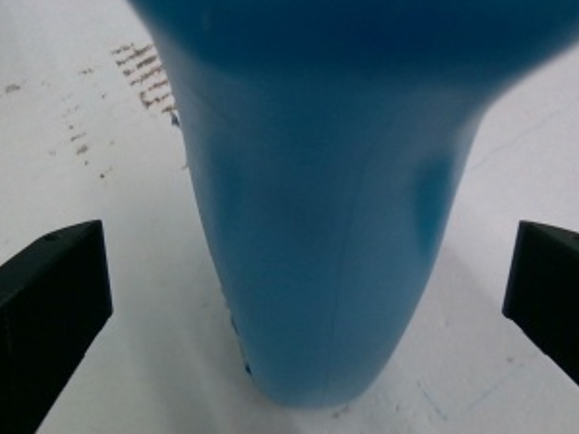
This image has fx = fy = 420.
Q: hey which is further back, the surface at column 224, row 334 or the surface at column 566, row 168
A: the surface at column 566, row 168
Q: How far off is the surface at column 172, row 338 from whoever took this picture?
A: roughly 6.2in
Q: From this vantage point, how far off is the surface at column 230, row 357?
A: roughly 6.0in
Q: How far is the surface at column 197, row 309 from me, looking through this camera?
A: roughly 6.4in
